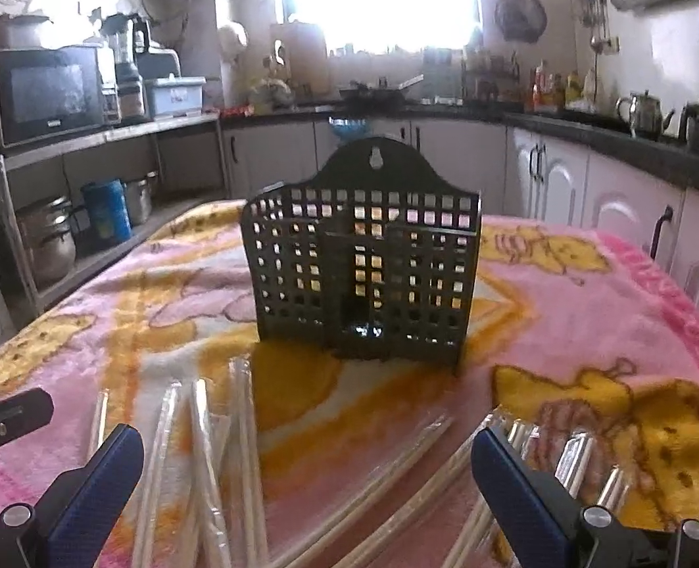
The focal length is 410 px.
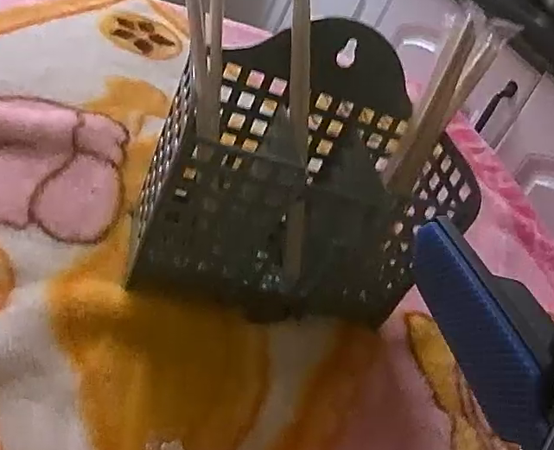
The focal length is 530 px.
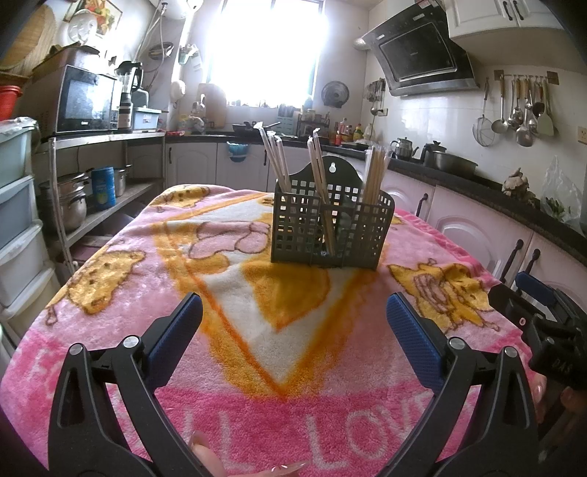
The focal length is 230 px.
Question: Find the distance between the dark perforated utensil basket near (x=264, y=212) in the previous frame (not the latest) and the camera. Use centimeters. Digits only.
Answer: 27.0

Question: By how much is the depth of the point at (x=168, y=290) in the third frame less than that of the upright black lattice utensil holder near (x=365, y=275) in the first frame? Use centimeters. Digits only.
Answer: 5.2

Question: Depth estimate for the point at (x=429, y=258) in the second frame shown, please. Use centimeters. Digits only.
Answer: 11.7

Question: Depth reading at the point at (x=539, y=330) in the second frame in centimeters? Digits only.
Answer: 8.6

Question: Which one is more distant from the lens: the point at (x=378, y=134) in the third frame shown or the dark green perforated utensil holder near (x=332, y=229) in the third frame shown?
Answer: point at (x=378, y=134) in the third frame shown

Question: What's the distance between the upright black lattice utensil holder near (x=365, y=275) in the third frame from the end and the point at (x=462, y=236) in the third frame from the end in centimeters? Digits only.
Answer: 7.8

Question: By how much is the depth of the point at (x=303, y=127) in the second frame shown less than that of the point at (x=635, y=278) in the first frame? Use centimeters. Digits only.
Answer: 15.1

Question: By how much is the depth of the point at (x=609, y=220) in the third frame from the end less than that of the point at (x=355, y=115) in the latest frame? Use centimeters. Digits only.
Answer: 138.5

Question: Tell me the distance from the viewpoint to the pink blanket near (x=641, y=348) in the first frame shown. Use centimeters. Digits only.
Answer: 30.2

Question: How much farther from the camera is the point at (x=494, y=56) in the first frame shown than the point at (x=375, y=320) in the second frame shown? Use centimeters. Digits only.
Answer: 144.1

